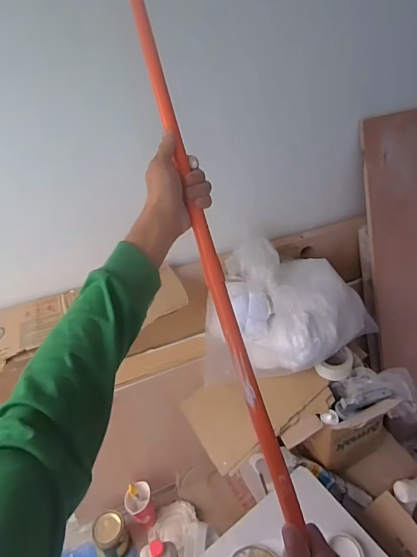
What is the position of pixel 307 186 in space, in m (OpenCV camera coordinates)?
(0.351, -0.329, 1.410)

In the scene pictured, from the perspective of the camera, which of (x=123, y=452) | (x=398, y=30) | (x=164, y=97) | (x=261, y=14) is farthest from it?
(x=123, y=452)

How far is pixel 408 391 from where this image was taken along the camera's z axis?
1.27m

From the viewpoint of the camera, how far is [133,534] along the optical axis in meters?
1.48

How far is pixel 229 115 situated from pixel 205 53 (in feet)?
0.64

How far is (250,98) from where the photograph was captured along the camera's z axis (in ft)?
4.00

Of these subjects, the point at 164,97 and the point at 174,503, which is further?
the point at 174,503

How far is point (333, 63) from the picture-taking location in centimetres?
121.7

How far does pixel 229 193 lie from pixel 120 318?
0.94 metres

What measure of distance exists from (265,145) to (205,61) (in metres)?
0.33

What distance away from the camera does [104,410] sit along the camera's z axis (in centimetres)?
40.3

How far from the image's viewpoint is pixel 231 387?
1.36 m

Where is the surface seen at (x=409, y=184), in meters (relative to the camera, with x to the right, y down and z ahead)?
(0.744, -0.350, 1.485)

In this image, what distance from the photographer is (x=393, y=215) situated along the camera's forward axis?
4.957ft

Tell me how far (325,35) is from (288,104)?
224mm

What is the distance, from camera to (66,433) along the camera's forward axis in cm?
36.3

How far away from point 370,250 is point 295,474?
2.616 ft

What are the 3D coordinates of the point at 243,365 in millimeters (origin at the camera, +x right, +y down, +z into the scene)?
(39, 97, 481)

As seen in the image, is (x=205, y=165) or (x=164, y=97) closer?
(x=164, y=97)

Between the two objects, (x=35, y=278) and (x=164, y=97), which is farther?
(x=35, y=278)

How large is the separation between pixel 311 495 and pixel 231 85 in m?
1.27

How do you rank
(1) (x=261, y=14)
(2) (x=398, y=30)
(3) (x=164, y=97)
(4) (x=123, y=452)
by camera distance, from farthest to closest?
(4) (x=123, y=452) → (2) (x=398, y=30) → (1) (x=261, y=14) → (3) (x=164, y=97)

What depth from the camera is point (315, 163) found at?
1380 mm
